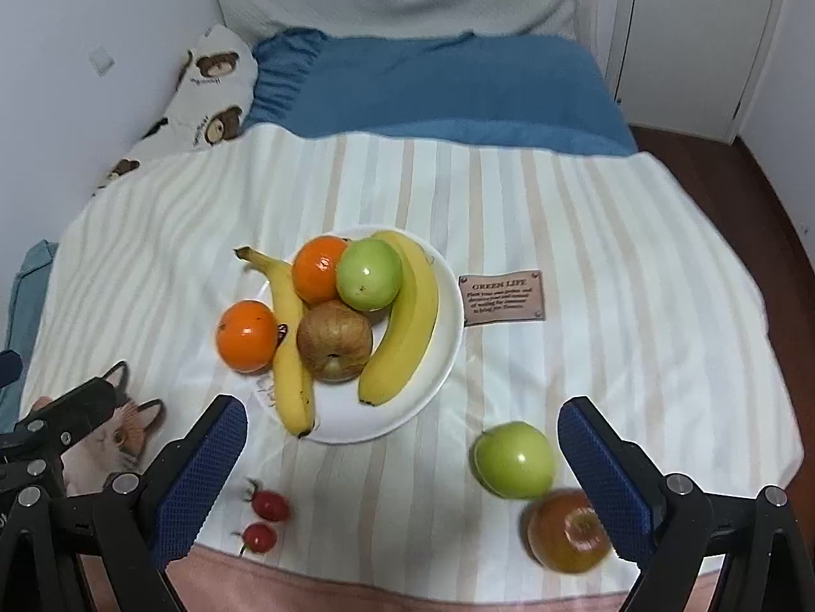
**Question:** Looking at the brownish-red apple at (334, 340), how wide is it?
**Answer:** 58 mm.

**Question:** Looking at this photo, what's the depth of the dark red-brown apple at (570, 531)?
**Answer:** 194 mm.

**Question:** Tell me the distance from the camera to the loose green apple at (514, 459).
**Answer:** 232 mm.

